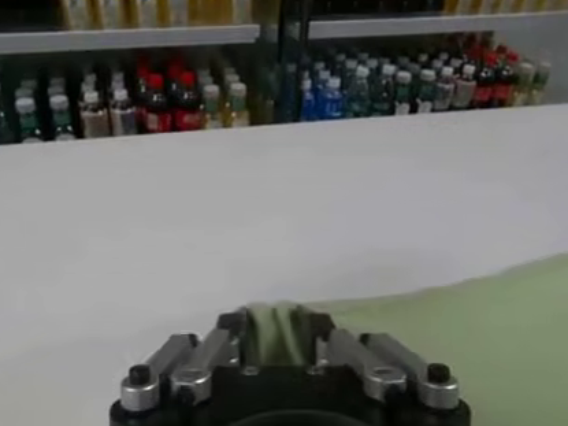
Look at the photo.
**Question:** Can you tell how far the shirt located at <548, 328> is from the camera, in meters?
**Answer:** 0.252 m

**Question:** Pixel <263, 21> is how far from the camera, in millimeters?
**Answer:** 1048 mm

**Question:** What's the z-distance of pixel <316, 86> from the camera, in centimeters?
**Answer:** 125.7 cm

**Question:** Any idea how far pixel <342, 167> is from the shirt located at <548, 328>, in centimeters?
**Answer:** 18.5 cm

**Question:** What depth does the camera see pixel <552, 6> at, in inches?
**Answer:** 53.5 in

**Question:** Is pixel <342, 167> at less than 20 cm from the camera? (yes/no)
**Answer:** no

